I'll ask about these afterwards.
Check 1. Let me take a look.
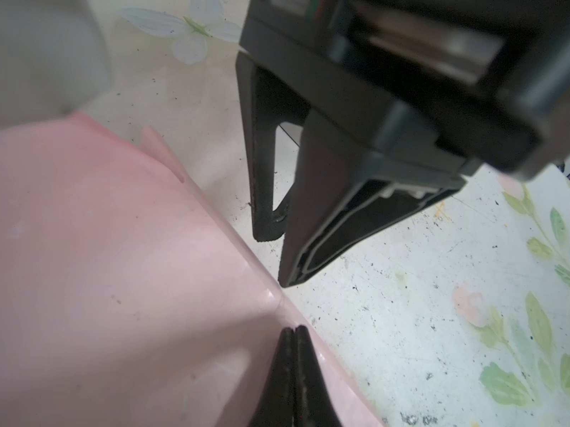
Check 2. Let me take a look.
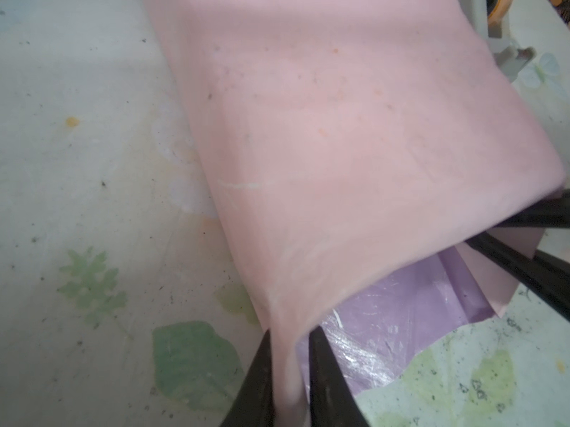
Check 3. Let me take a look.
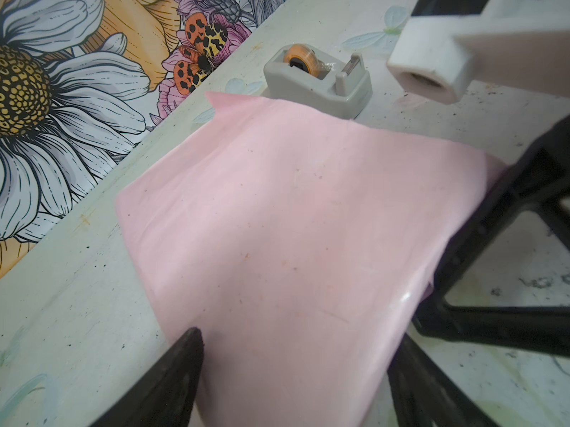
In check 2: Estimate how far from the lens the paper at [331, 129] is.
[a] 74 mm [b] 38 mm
[a]
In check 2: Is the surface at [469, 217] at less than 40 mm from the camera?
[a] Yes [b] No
[b]
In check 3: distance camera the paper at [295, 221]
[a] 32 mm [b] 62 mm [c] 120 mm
[c]
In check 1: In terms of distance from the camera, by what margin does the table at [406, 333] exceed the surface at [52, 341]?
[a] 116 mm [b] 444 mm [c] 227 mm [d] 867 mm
[a]
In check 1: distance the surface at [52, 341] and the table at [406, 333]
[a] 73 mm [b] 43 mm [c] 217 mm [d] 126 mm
[c]
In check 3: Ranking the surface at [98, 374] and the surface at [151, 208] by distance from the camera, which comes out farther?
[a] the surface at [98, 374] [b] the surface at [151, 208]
[a]
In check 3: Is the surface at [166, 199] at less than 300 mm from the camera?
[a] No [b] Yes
[b]
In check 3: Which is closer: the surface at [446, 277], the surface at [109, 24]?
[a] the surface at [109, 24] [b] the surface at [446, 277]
[b]
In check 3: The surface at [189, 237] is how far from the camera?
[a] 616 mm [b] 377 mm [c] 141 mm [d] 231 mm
[c]
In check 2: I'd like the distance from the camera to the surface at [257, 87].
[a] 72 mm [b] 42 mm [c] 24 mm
[a]
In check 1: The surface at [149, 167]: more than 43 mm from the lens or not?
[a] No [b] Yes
[b]
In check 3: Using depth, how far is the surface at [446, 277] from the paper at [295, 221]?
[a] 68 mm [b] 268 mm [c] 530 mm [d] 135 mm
[a]
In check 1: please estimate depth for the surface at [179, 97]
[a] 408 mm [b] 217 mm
[b]
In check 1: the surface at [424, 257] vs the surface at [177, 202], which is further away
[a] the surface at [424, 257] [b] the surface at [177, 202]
[a]
